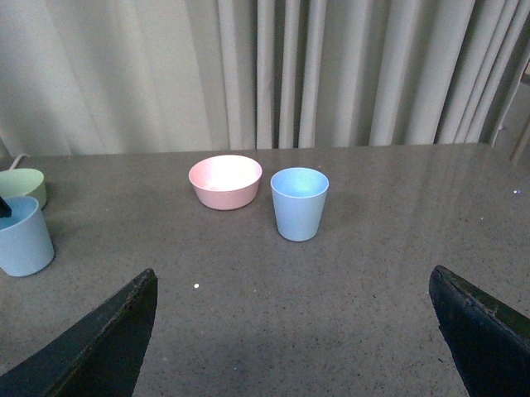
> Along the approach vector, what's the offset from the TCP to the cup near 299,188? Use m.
0.34
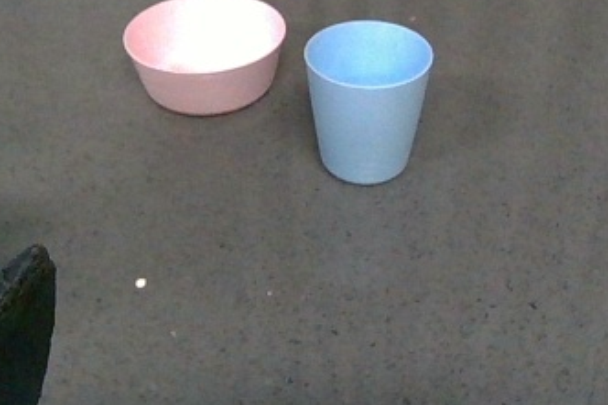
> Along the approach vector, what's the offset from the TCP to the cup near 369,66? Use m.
0.34
